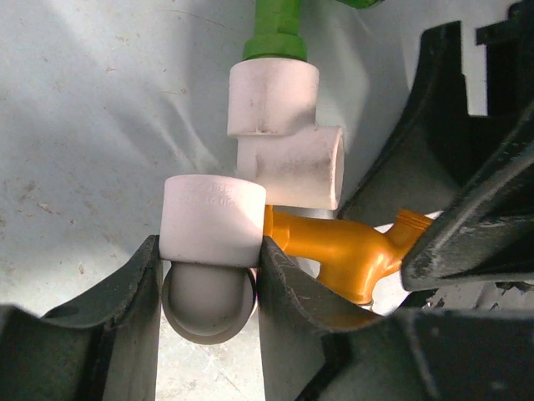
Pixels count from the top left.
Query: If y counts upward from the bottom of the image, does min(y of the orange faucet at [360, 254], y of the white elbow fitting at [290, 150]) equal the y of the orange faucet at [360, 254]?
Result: yes
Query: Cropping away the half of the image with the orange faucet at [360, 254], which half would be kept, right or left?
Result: left
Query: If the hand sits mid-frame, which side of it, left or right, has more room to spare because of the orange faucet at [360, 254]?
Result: left
